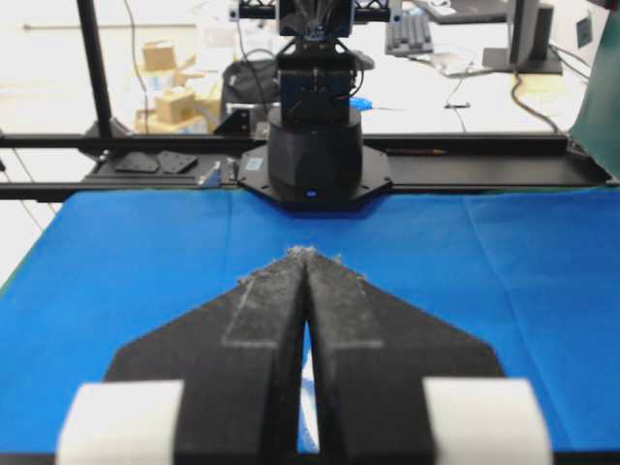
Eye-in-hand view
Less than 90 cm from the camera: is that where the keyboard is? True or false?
False.
